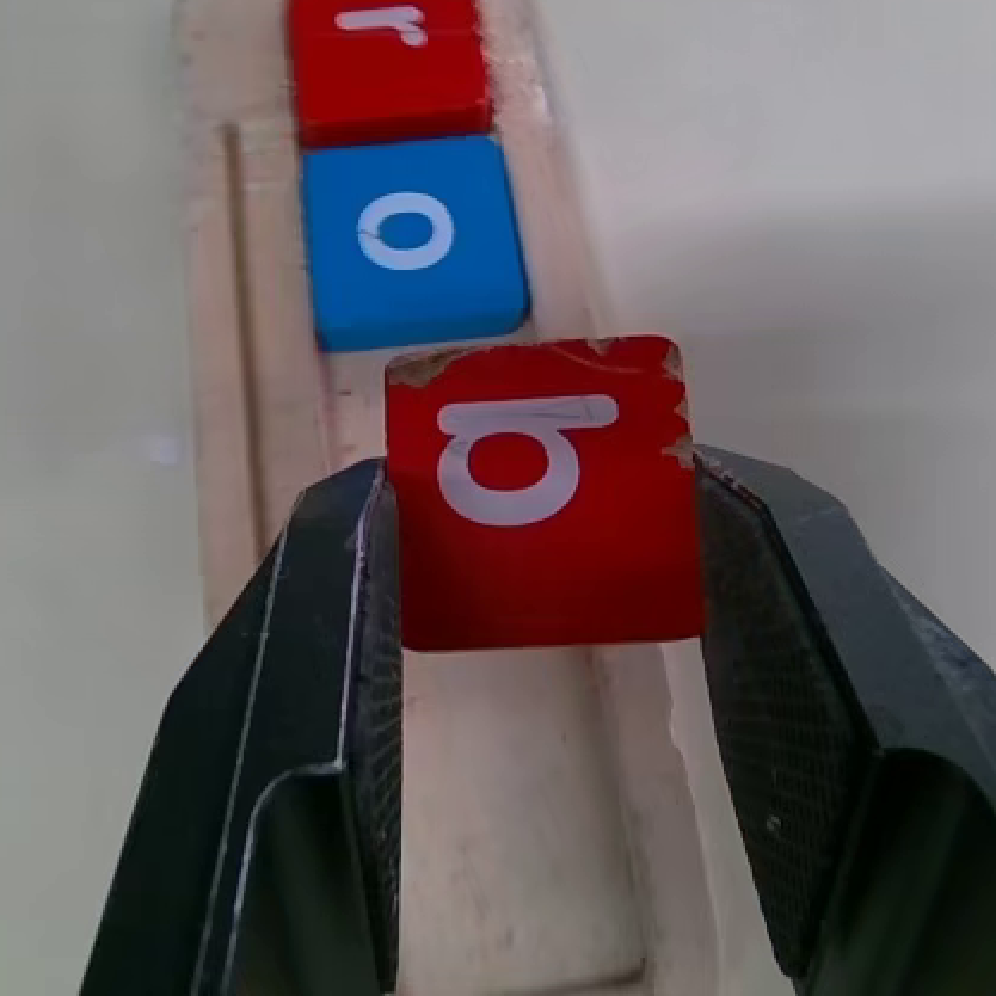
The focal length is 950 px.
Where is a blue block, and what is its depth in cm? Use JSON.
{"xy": [414, 261], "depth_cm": 14.4}
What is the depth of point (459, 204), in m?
0.148
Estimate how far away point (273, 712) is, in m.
0.063
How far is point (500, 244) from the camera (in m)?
0.145
